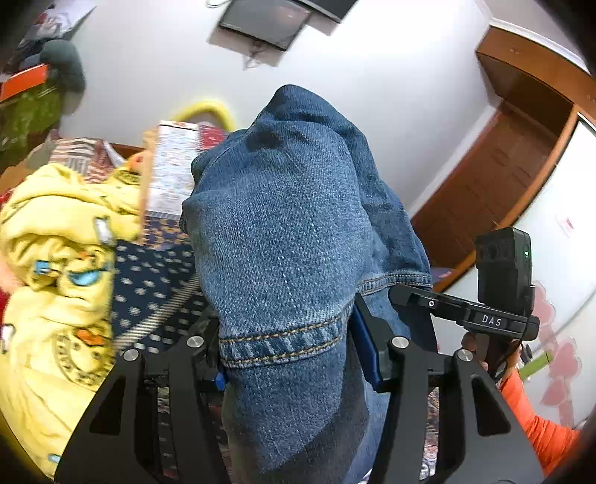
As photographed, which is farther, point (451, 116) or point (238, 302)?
point (451, 116)

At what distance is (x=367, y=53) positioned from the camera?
998mm

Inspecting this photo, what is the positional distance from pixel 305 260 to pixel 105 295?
29.3 centimetres

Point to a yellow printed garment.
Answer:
[56,282]

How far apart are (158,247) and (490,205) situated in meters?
2.263

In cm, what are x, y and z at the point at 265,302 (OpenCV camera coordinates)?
(-1.3, 2.4, 8.5)

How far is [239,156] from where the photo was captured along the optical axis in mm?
120

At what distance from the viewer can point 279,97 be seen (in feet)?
0.439

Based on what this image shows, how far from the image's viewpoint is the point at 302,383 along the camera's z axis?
0.261 ft

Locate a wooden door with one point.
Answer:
(495, 182)

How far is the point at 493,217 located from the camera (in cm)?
144.0

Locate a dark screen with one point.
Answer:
[268,18]

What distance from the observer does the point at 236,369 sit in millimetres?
75

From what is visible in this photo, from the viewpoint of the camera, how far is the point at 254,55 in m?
0.904

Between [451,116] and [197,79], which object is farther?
[451,116]

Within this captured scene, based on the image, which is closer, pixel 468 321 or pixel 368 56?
pixel 468 321

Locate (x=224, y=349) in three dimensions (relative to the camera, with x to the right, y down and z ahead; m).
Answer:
(-0.028, 0.041, 0.076)

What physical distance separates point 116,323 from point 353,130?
0.337m

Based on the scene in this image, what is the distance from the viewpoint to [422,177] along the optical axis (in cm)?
195.1

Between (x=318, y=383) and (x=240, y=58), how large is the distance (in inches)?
52.72
